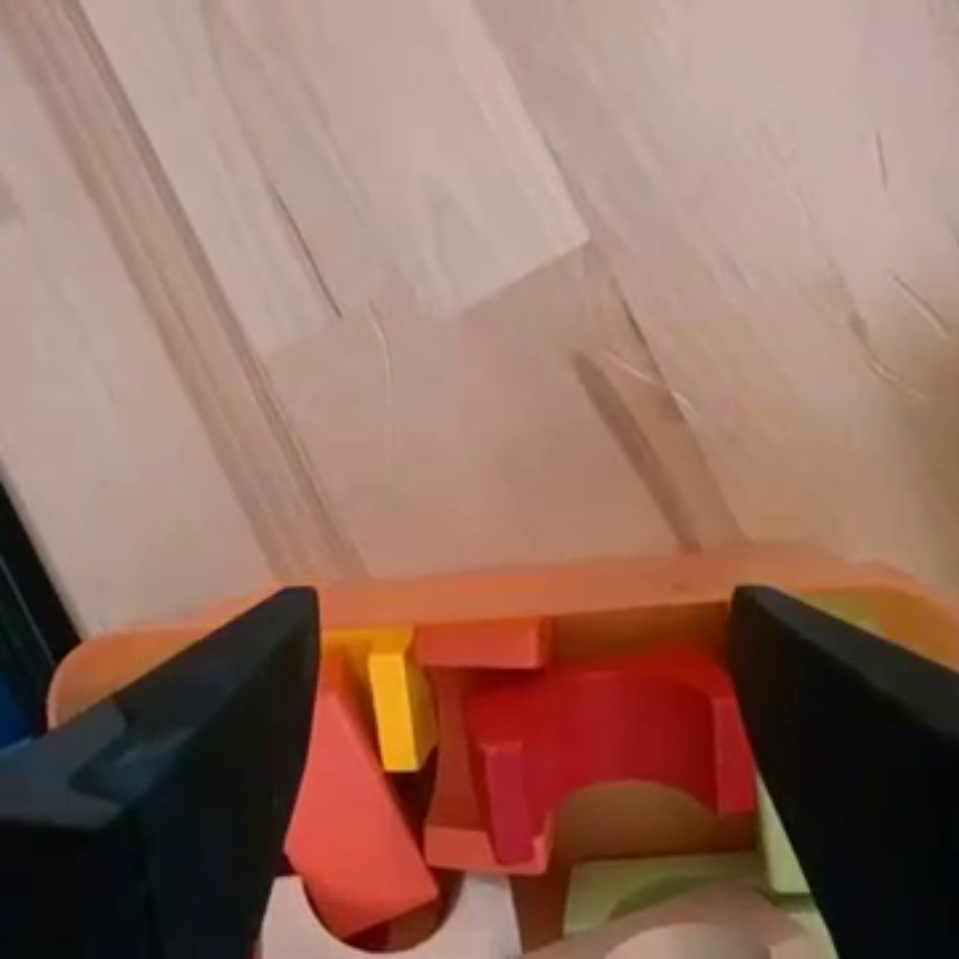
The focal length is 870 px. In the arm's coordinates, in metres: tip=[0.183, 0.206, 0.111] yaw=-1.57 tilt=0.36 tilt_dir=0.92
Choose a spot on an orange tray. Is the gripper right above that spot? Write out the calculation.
Orange tray: pixel (486, 611)
Spot straight below the gripper: (626, 482)
Offset right in the picture ≈ -0.025 m
Offset up in the picture ≈ -0.022 m
Picture right, in the arm's axes = (cos(yaw), sin(yaw)) = (cos(-1.57), sin(-1.57)) = (0.001, -1.000)
Picture up, in the arm's axes = (-sin(yaw), cos(yaw)) = (1.000, 0.001)
Move = offset right × picture right + offset up × picture up = -0.025 × (0.001, -1.000) + (-0.022) × (1.000, 0.001) = (-0.022, 0.025) m
New position = tip + move = (0.183, 0.206) + (-0.022, 0.025) = (0.161, 0.231) m
Length of the move = √((-0.022)² + 0.025²) = 0.033 m
Lined up (within 0.02 m)? 0.033 ≥ 0.02, so no
